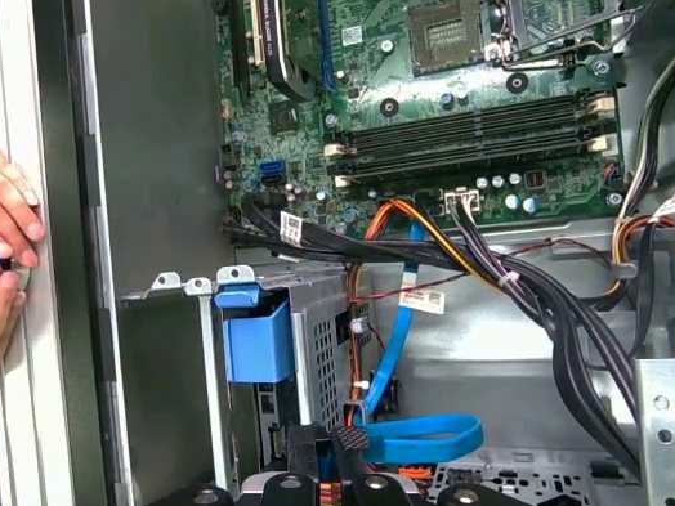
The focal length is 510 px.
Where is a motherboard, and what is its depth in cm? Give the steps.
Location: (430, 71)
Opposite edges: (220, 86), (617, 86)
Size in the image = 617 - 220 = 397 px
True size ≈ 25.0 cm
Distance = focal length * true size / size in the image = 510 * 25.0 / 397 = 32.1 cm
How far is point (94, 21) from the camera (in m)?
0.23
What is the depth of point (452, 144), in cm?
31.0
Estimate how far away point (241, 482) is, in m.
0.22
